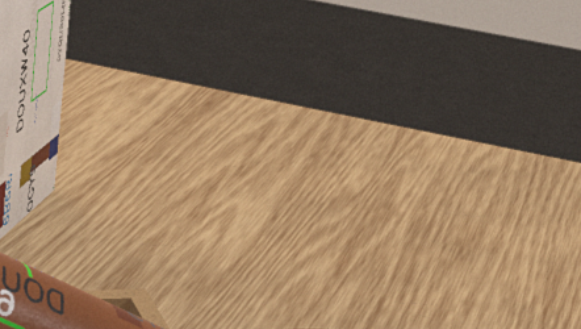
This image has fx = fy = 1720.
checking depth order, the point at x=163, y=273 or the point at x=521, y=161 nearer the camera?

The point at x=163, y=273

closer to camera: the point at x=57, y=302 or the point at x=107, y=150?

The point at x=57, y=302

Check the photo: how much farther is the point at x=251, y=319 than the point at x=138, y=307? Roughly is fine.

18 centimeters

